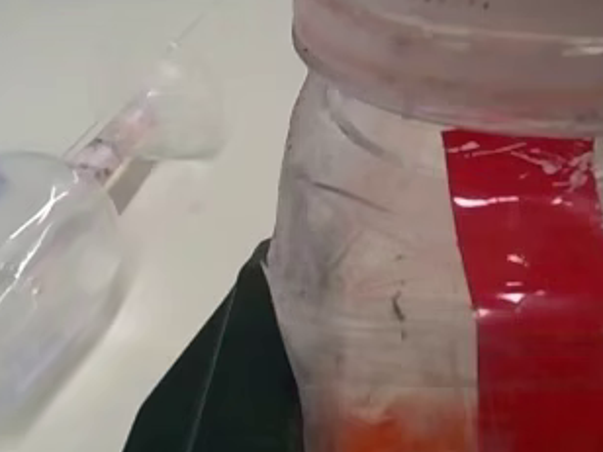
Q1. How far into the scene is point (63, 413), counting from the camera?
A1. 26.7 centimetres

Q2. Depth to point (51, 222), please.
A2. 27.7 centimetres

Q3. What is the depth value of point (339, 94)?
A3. 6.1 centimetres

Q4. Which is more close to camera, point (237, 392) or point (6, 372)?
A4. point (237, 392)

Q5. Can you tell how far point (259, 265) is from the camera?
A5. 7.7 centimetres

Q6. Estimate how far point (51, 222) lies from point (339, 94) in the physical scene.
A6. 23.3 centimetres

